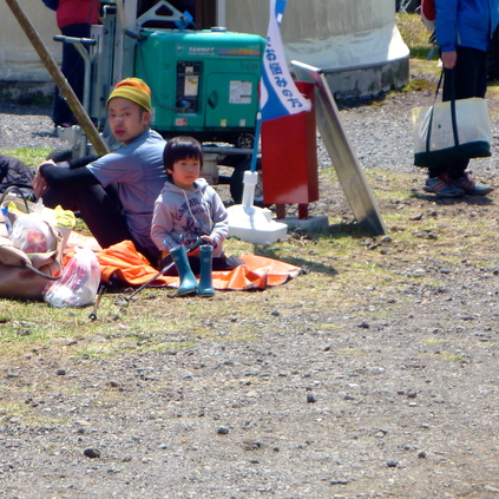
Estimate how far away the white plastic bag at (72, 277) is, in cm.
1050.0
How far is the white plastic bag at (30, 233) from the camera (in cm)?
1075.8
